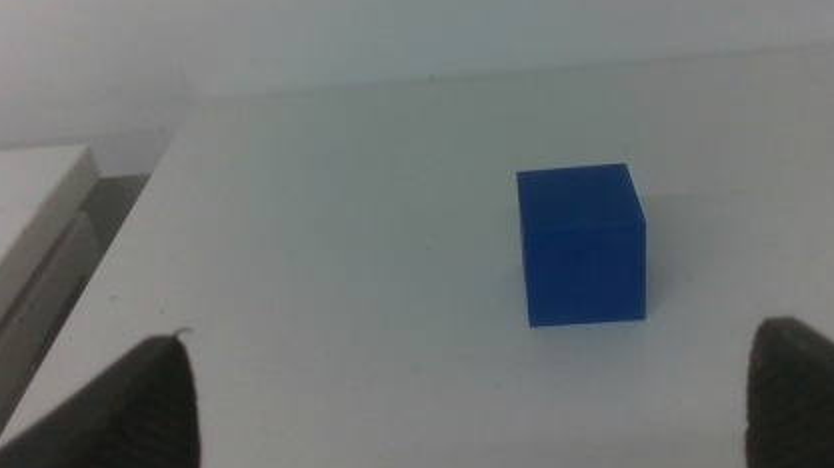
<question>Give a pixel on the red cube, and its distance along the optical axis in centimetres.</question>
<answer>No red cube in this image</answer>
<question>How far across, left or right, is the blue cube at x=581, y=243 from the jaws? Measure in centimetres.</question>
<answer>Right by 5.3 cm</answer>
